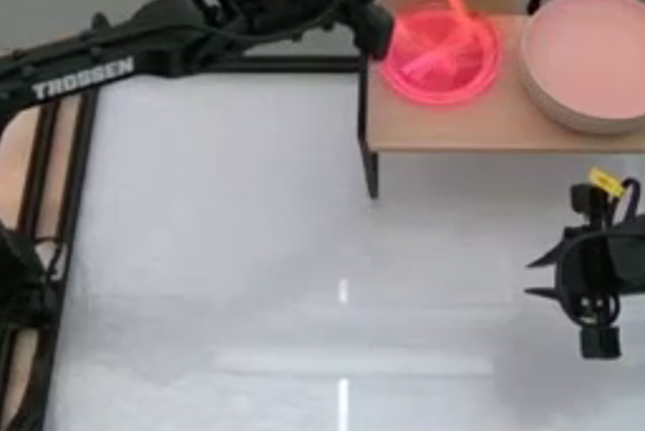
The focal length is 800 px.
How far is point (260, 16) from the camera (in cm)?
78.1
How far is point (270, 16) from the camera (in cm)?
78.7
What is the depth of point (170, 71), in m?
0.75
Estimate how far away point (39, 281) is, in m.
0.94
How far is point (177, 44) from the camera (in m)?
0.73
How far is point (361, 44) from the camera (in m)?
0.82
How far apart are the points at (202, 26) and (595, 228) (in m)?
0.45
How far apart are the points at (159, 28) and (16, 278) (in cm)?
36.5
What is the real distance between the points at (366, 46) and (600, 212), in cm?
30.1
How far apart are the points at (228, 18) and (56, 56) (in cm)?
15.5
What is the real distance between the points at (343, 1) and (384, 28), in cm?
7.6
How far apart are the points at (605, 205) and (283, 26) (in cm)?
38.8
